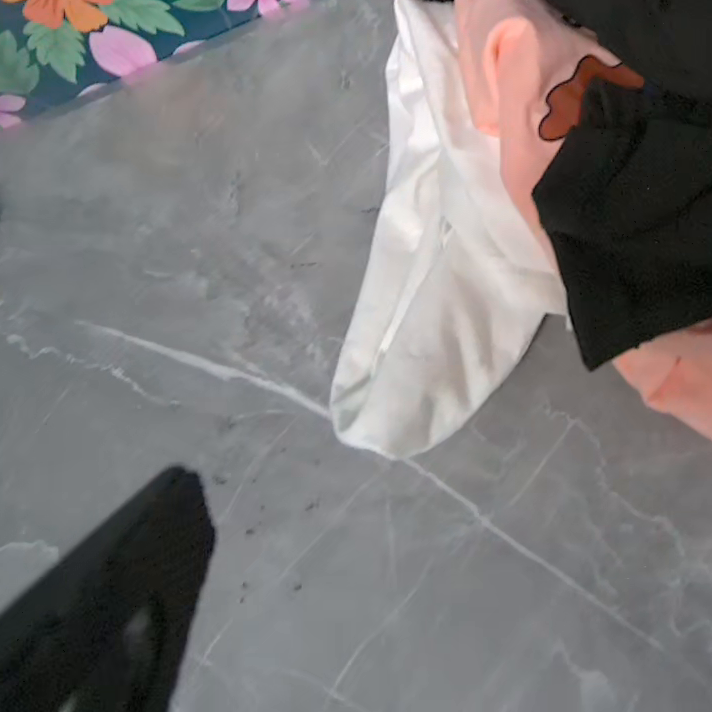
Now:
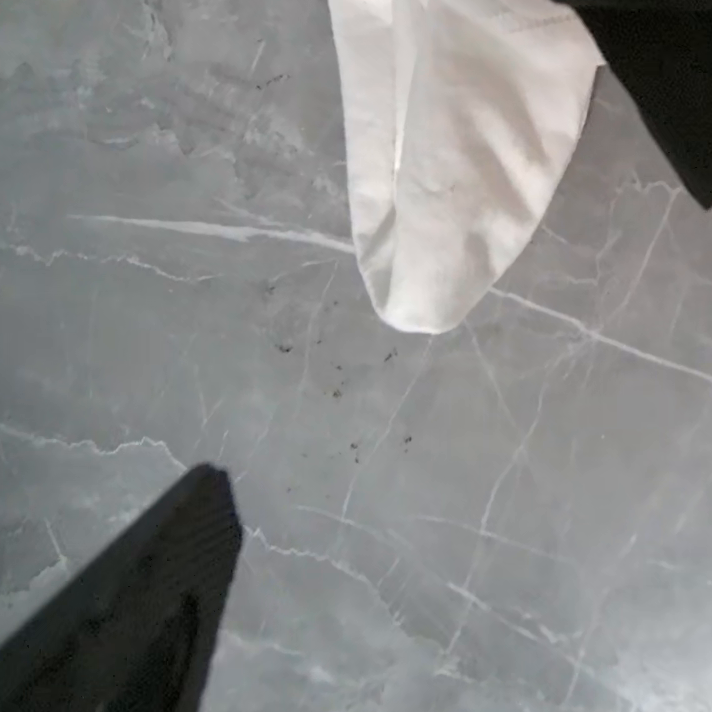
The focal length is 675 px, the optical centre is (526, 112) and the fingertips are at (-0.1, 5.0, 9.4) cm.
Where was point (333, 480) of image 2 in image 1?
[212, 616]
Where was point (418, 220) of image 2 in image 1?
[396, 371]
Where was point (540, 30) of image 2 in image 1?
[517, 276]
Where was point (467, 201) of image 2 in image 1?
[433, 370]
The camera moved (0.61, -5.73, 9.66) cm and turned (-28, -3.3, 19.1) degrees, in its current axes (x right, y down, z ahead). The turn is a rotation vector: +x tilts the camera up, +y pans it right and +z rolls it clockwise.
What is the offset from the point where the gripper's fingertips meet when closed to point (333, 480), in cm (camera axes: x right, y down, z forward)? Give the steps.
In image 1: (212, 616)
Lens distortion: small
With the camera's turn undone = (212, 616) rotated by (28, 3.3, -19.1) degrees = (410, 265)
Disparity in y = 265 − 480 = -215 px
Pixels from centre = 265 − 112 = 153 px
Depth = (focal length × move down − pixels from centre × move ahead) ÷ disparity = (675 × (-5.73) − 153 × 9.66) ÷ (-215) = (-3867.75 − 1477.98) ÷ (-215) = -5345.73 ÷ (-215) = 24.9 cm
Right of the camera ≈ -7.2 cm
Down from the camera ≈ 12.8 cm
Offset = (right, down, depth) − fingertips = (-7.2, 12.8, 24.9) − (-0.1, 5.0, 9.4) = (-7.1, 7.8, 15.5) cm
Is that point where the fingertips would close? no
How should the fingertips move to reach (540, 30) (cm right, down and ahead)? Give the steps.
In image 1: (517, 276)
Lens distortion: small, but non-square pixels can throw off triangulation
Depth ≈ 18.6 cm
Right of the camera ≈ 0.4 cm
Down from the camera ≈ -2.1 cm
Offset = (right, down, depth) − fingertips = (0.4, -2.1, 18.6) − (-0.1, 5.0, 9.4) = (0.5, -7.1, 9.2) cm
Is that point where the fingertips would close? no
